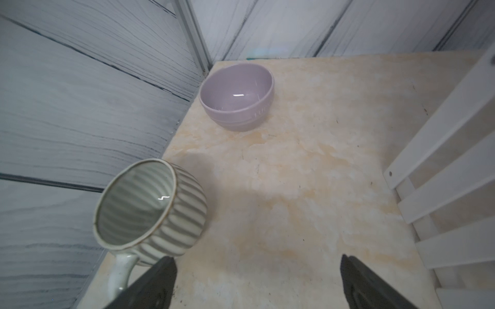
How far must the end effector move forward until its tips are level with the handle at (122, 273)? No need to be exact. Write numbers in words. Twenty-two millimetres
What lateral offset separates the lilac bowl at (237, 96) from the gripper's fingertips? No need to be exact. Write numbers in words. Left twenty-six millimetres
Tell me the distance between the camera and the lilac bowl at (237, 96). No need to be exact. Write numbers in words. Three hundred twelve millimetres
